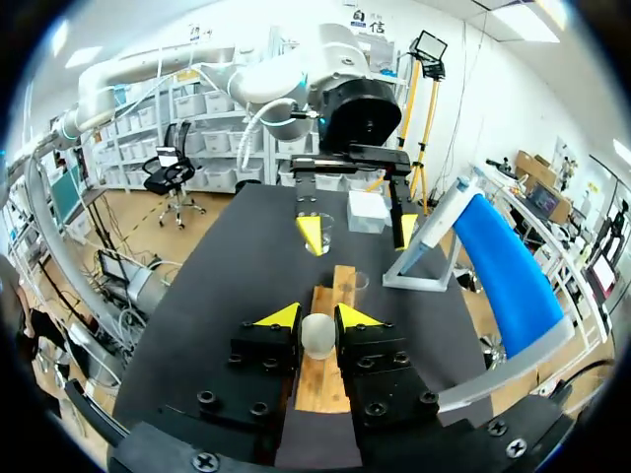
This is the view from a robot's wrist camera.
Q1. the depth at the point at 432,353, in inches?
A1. 11.7 in

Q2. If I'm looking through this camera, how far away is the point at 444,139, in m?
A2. 1.976 m

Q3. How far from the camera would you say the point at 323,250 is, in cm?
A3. 50.4 cm

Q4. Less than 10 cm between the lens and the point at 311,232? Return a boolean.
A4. false

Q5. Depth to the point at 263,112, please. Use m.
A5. 0.263 m

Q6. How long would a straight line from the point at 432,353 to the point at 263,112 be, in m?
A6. 0.500 m

